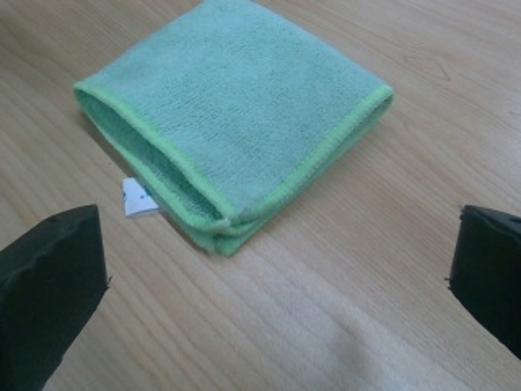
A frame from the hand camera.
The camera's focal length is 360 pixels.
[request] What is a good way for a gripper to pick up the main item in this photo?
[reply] Pinch its folded layers gently
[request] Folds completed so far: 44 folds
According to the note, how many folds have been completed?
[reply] So far, 44 folds have been completed.
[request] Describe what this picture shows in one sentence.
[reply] A folded green cloth with a small white tag lies on a wood-grain surface, with two dark gripper fingers at the sides of the view.
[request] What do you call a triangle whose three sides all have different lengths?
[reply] A scalene triangle
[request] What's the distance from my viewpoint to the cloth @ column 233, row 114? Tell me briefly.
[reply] That's 17.2 cm.
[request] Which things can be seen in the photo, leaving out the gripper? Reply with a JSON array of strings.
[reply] ["green folded cloth", "white tag", "wood-grain surface"]
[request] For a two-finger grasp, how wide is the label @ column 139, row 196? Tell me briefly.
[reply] About 1.3 cm.
